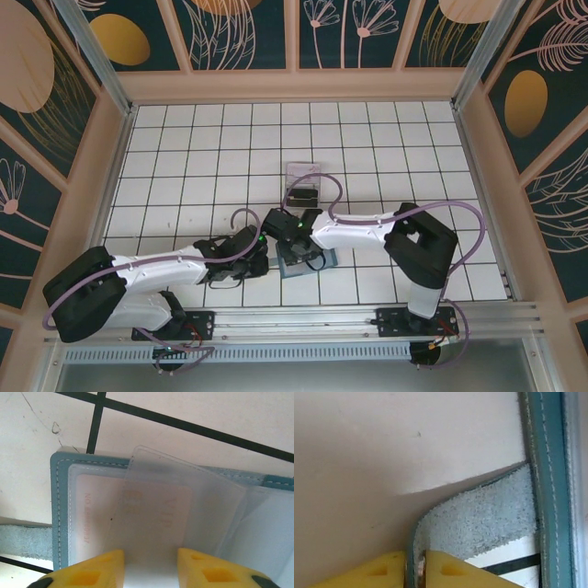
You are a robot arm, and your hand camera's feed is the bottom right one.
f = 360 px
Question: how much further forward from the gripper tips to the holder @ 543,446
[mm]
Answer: 21 mm forward.

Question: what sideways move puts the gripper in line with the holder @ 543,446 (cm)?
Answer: That's 3.6 cm right.

